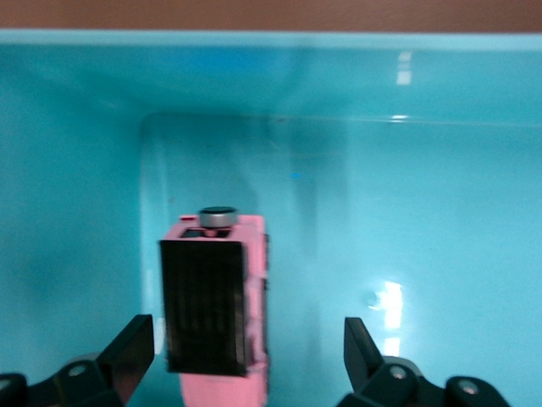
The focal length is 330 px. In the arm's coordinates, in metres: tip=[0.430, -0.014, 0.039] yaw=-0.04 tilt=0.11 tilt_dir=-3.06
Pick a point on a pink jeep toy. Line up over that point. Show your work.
Pink jeep toy: at (222, 309)
Spot straight below the gripper: (251, 324)
Error right in the image ≈ -0.009 m
Error up in the image ≈ 0.018 m
Image right, in the arm's axes = (cos(yaw), sin(yaw)) = (cos(-0.04), sin(-0.04)) = (0.999, -0.040)
Image up, in the arm's axes = (-sin(yaw), cos(yaw)) = (0.040, 0.999)
Move = error right × image right + error up × image up = -0.009 × (0.999, -0.040) + 0.018 × (0.040, 0.999) = (-0.008, 0.018) m
Target = tip + move = (0.430, -0.014) + (-0.008, 0.018) = (0.422, 0.004) m
Distance to move = √((-0.008)² + 0.018²) = 0.01970 m
Lined up already (within 0.02 m)? 0.01970 < 0.02, so yes
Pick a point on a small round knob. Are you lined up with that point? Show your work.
Small round knob: at (218, 217)
Spot straight below the gripper: (251, 324)
Error right in the image ≈ -0.013 m
Error up in the image ≈ 0.056 m
Image right, in the arm's axes = (cos(yaw), sin(yaw)) = (cos(-0.04), sin(-0.04)) = (0.999, -0.040)
Image up, in the arm's axes = (-sin(yaw), cos(yaw)) = (0.040, 0.999)
Move = error right × image right + error up × image up = -0.013 × (0.999, -0.040) + 0.056 × (0.040, 0.999) = (-0.011, 0.056) m
Target = tip + move = (0.430, -0.014) + (-0.011, 0.056) = (0.419, 0.042) m
Distance to move = √((-0.011)² + 0.056²) = 0.057 m
Lined up (within 0.02 m)? 0.057 ≥ 0.02, so no
